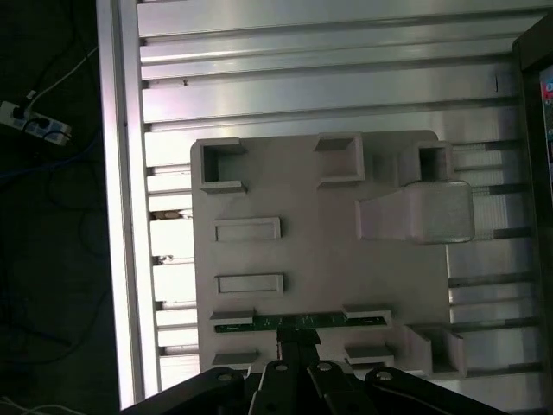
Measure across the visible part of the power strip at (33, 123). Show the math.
Physical size ≈ 7.1 cm
Edge pixels: (30, 133), (37, 113)
Size in pixels = √((37 - 30)² + (133 - 113)²) = 21 px
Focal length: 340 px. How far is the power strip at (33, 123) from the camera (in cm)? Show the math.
Distance from the camera = focal length × physical size / size in pixels = 340 × 7.1 / 21 = 115.0 cm
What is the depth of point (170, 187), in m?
0.305
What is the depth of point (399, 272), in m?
0.295
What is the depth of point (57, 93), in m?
1.143
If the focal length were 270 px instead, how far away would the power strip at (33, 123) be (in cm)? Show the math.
Distance from the camera = focal length × physical size / size in pixels = 270 × 7.1 / 21 = 91.3 cm
